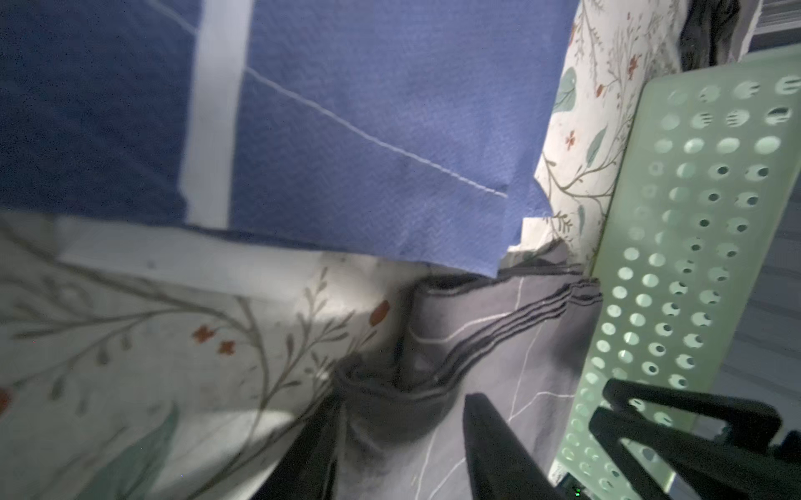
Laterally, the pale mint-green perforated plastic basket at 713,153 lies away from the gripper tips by 19.6 cm right.
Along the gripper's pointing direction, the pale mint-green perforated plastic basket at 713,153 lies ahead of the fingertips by 11.9 cm.
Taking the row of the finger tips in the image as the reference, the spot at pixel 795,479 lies below it.
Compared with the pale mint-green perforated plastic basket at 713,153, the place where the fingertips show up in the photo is lower.
